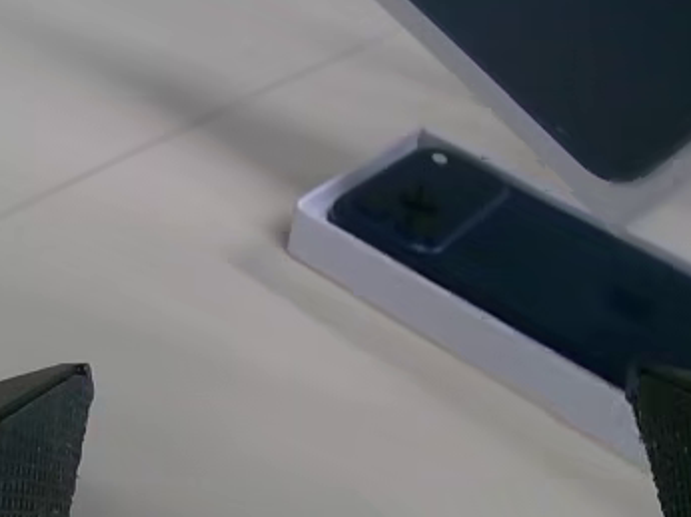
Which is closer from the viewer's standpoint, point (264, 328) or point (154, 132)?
point (264, 328)

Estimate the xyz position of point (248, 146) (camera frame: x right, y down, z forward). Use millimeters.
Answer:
(-41, -47, 337)

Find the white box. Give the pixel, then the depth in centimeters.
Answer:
(450,320), 25.0 centimeters

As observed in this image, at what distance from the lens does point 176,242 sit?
0.911 ft

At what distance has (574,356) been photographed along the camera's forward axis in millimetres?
232

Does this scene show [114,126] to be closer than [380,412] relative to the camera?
No

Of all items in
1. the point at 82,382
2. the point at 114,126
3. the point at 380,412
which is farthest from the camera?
the point at 114,126

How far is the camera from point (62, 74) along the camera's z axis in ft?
1.188

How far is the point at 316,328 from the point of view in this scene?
0.254 m

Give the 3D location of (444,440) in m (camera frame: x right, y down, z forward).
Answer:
(0.028, 0.053, 0.225)

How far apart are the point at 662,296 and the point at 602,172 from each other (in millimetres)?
61

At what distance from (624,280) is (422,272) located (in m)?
0.069

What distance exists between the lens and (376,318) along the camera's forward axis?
0.860 ft

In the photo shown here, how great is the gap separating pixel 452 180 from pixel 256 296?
0.087 meters

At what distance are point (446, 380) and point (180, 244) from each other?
4.11 inches

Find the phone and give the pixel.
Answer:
[590, 286]

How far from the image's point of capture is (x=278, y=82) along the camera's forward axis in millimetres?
387

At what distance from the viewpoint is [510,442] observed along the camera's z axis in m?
0.229

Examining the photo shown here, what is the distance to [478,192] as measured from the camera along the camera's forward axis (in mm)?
293
